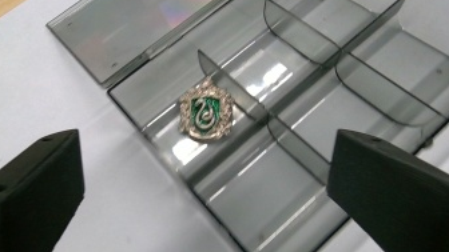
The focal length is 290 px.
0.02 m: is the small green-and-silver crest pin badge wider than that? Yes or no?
yes

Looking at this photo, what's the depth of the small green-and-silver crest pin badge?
That's 0.186 m.

